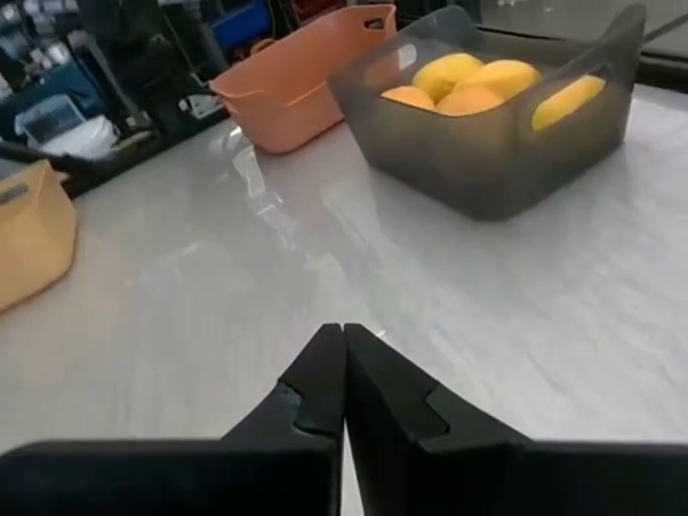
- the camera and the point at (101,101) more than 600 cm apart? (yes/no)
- No
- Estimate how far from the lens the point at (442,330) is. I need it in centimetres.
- 25.9 cm
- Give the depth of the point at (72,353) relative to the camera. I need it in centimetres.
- 35.8 cm
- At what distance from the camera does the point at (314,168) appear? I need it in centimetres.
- 45.7 cm
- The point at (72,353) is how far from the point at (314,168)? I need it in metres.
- 0.272 m
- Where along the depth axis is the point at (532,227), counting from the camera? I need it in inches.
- 11.6 in
